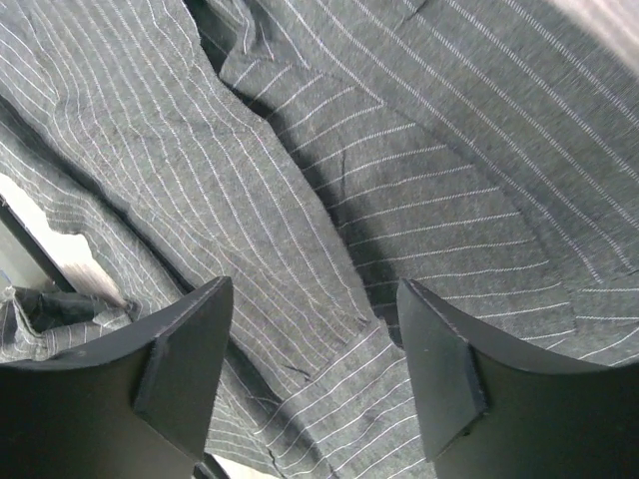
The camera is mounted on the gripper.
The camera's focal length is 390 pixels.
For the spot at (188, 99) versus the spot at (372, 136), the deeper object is the spot at (188, 99).
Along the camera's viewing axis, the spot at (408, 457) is 0.25 m out.
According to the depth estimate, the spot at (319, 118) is 0.19 m from the camera.
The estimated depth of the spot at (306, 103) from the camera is 0.19 m.
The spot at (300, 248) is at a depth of 0.21 m.
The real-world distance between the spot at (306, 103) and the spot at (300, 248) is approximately 0.07 m.
